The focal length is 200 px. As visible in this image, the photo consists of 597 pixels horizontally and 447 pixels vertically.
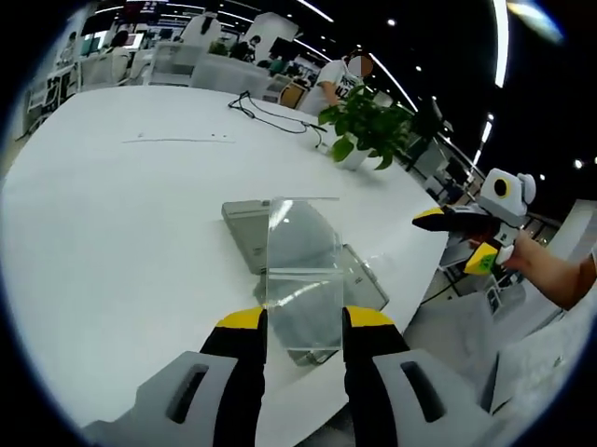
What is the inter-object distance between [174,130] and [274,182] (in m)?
0.29

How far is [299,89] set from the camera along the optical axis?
3.61 m

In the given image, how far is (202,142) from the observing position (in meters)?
0.39

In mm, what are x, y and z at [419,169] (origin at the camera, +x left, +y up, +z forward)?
(-3348, 1511, 4795)

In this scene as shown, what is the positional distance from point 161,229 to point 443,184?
5.88m

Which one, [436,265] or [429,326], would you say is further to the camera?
[436,265]

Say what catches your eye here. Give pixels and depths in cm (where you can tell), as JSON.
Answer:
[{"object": "clear divider", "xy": [300, 265]}, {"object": "box", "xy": [368, 284], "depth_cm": 27.5}]

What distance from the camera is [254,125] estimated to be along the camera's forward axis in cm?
60.6

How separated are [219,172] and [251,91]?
897 millimetres

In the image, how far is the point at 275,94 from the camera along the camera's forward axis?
2451 mm

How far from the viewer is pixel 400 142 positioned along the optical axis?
0.59 meters

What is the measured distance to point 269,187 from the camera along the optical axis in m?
0.39

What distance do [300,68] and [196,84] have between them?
4510mm

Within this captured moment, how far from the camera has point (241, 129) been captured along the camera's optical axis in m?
0.53

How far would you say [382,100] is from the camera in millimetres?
4350

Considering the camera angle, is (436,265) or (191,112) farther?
(436,265)

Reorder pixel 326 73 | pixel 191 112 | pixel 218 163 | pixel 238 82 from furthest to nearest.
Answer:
pixel 326 73 > pixel 238 82 > pixel 191 112 > pixel 218 163

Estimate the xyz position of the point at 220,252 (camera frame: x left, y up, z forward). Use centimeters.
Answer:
(10.6, -3.9, 23.7)
